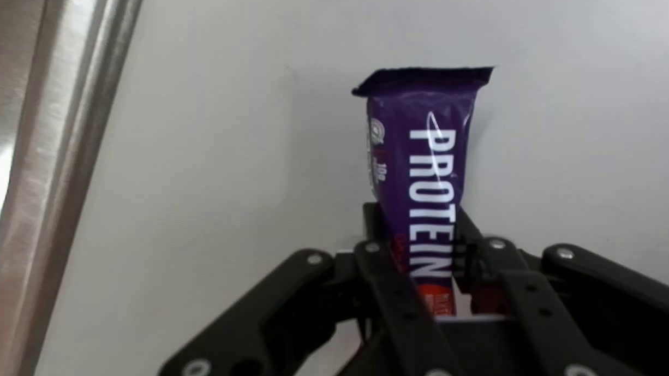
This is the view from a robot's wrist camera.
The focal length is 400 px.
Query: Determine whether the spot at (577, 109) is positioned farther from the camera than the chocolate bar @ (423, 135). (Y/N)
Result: Y
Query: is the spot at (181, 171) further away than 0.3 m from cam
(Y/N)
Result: N
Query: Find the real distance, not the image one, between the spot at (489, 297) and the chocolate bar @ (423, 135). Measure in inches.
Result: 2.1
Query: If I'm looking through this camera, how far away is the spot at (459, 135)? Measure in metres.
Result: 0.132
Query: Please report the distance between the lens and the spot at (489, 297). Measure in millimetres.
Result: 111
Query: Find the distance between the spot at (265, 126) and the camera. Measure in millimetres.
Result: 180
